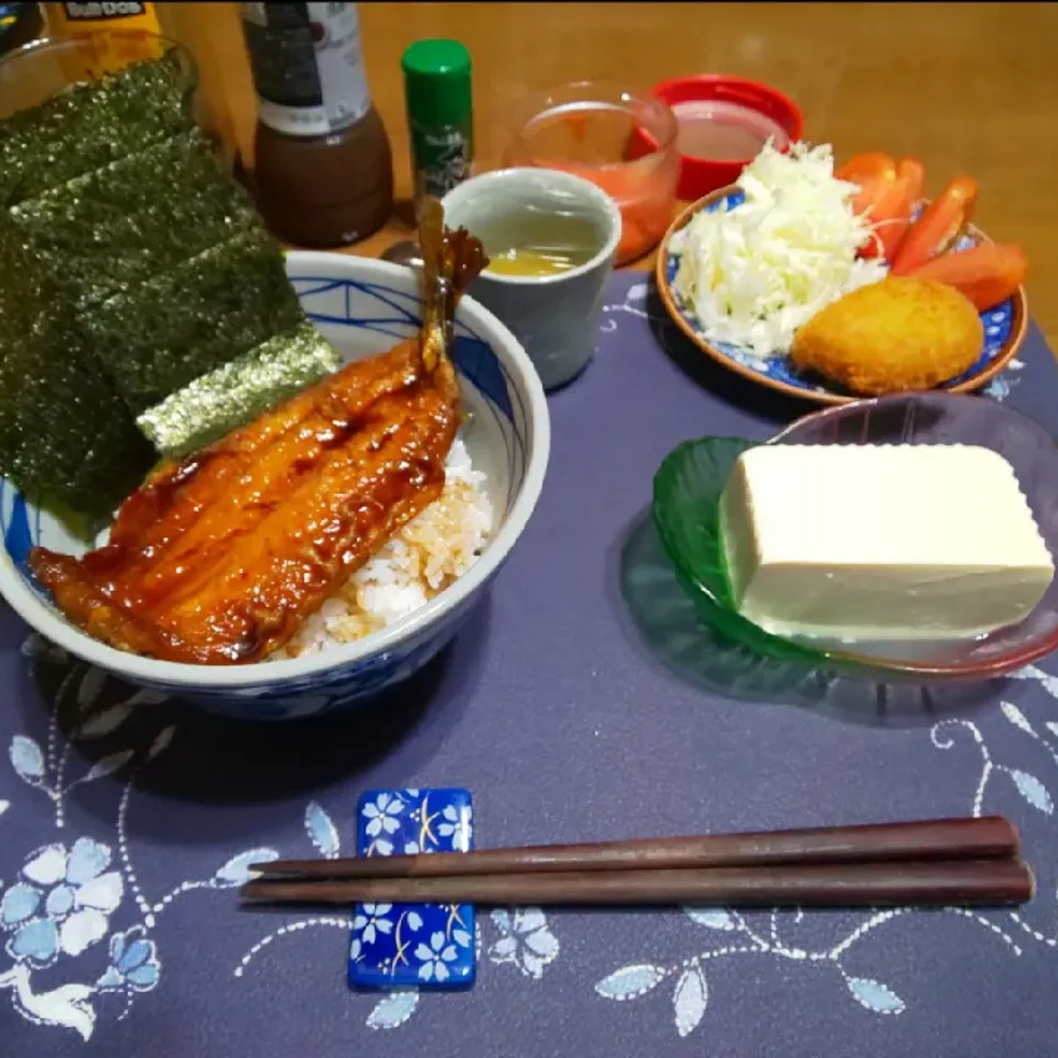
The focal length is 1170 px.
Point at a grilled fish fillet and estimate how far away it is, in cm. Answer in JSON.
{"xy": [281, 497], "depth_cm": 35.2}
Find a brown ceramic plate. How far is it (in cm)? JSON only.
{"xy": [810, 384], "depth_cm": 44.9}
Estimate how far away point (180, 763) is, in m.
0.35
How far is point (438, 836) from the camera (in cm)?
33.3
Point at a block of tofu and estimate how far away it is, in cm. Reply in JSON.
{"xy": [882, 542], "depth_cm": 34.9}
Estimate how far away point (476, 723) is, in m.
0.36
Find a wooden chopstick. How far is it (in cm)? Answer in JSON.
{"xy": [688, 888], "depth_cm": 31.9}
